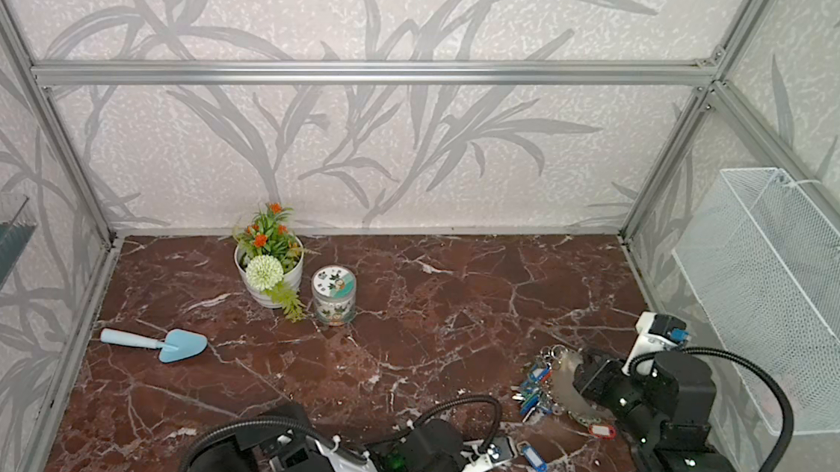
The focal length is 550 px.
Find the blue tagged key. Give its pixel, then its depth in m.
(528, 452), 0.910 m
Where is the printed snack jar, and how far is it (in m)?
(335, 287), 1.034 m
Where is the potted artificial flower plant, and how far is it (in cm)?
(270, 259), 96.7 cm
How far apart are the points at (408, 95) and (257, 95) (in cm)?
28.5
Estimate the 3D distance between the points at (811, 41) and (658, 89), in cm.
23.8
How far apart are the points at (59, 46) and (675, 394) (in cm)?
106.2
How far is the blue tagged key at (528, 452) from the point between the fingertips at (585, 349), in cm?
21.1
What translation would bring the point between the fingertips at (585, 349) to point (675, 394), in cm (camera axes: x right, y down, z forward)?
0.0, 2.2, -22.3
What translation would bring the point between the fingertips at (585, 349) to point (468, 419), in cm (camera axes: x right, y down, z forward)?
-14.4, 13.8, 13.3
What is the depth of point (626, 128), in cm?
109.3
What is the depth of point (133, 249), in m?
1.223
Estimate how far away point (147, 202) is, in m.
1.225
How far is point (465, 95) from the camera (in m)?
1.040
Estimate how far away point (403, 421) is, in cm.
95.3
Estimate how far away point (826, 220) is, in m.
0.740
